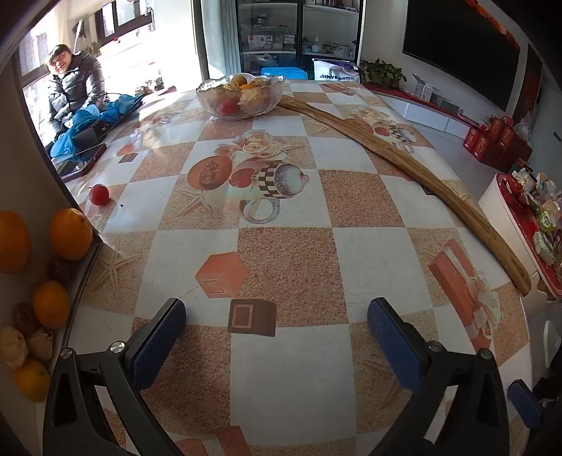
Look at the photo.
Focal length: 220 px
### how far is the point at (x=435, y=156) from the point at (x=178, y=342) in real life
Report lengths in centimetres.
32.2 centimetres

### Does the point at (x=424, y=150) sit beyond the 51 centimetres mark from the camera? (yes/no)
No

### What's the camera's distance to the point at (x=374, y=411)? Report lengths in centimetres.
7.7 centimetres

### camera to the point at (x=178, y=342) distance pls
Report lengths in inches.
3.9 inches

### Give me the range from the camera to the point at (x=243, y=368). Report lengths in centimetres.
9.4 centimetres

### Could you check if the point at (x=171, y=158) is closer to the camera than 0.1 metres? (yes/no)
No

